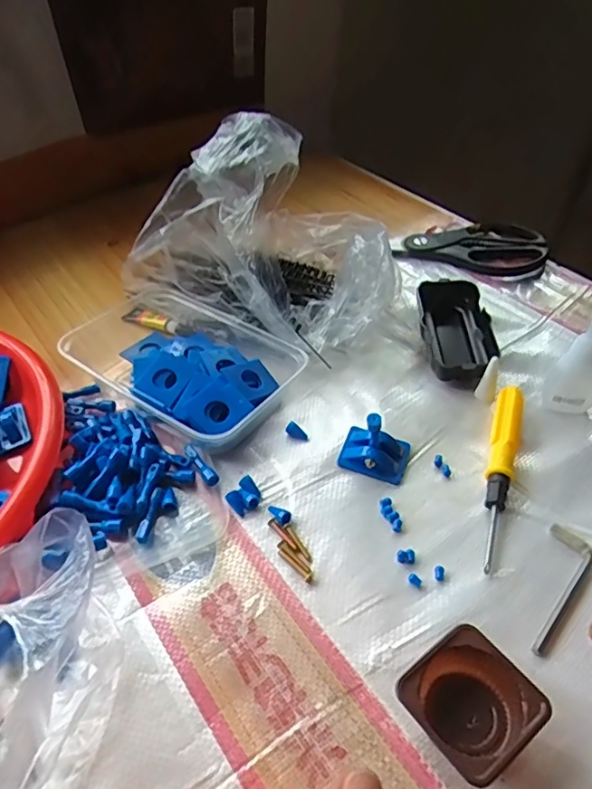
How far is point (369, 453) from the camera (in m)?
0.380
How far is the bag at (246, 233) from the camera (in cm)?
48.7
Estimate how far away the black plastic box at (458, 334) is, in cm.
46.3
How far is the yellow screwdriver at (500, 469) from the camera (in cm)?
36.7
